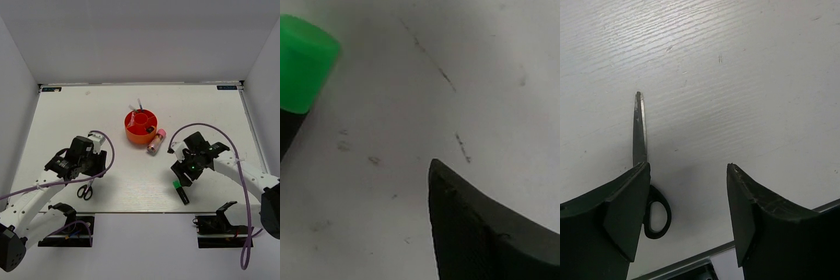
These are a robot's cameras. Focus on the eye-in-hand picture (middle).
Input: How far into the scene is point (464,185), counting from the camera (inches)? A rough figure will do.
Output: Roughly 5 in from the viewpoint.
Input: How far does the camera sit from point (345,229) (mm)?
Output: I'd say 222 mm.
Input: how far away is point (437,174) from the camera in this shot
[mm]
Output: It's about 134 mm away.
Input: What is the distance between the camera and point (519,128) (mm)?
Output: Close to 186 mm.
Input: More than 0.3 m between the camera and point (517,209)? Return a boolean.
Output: False
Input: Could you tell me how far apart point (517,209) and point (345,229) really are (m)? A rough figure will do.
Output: Roughly 0.09 m in a straight line.
